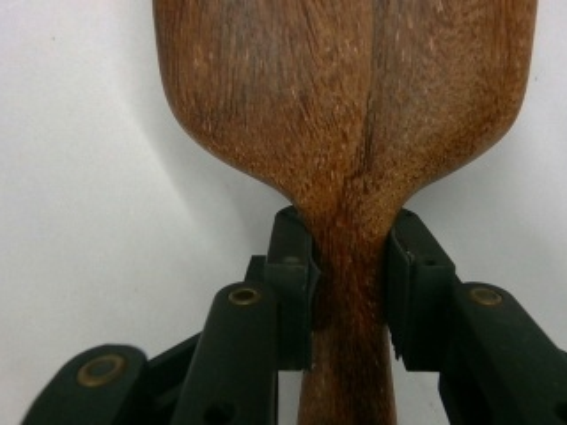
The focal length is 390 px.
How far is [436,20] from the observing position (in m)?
0.06

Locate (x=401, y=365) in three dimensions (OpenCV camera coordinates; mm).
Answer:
(33, 43, 105)

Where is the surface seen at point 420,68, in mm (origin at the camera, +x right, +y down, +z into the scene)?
(22, -23, 61)

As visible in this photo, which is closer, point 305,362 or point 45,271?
point 305,362

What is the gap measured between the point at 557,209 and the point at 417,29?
85mm

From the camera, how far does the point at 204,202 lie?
4.44 inches

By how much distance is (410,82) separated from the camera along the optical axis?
0.201ft

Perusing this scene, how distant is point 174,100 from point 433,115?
1.75 inches

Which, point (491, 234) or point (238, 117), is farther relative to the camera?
point (491, 234)

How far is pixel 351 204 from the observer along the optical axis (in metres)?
0.07

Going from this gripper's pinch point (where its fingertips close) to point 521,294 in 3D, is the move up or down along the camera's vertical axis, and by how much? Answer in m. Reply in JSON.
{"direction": "down", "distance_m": 0.018}

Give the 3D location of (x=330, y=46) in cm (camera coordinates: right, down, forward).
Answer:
(0.8, -2.6, 6.1)

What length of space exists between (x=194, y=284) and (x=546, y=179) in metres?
0.11

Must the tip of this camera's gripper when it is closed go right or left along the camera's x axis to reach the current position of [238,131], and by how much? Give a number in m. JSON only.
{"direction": "left", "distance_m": 0.025}

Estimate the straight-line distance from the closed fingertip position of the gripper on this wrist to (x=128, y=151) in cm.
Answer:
6.6

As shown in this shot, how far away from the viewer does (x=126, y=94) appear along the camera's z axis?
114 millimetres

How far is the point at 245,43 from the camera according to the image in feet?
0.21

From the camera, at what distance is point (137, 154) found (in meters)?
0.11

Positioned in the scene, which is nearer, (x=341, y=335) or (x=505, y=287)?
(x=341, y=335)

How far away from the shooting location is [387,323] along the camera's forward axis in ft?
0.25

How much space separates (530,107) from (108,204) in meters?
0.13

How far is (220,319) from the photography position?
2.42 inches

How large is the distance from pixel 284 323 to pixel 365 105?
40mm

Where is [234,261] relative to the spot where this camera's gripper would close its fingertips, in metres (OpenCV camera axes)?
(-0.031, 0.008, 0.001)

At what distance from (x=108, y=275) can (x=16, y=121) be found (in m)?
0.05
